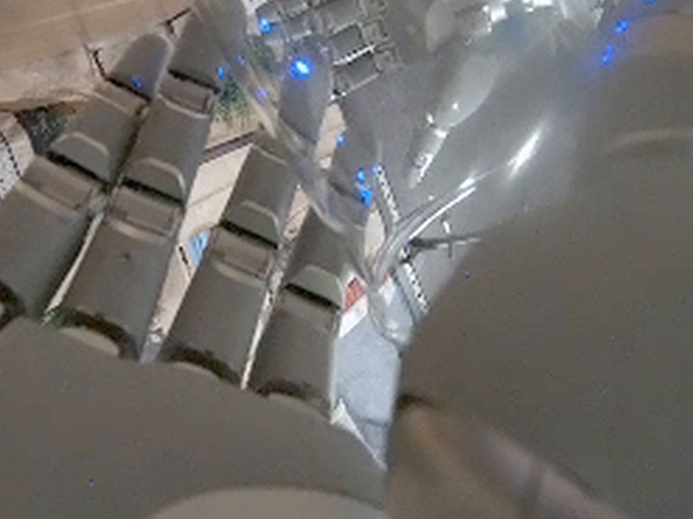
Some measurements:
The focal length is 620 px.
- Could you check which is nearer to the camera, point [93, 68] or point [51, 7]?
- point [51, 7]
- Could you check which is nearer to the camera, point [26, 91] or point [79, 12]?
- point [79, 12]
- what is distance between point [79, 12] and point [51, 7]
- 6.6 cm
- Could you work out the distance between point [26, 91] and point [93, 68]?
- 10.7 cm
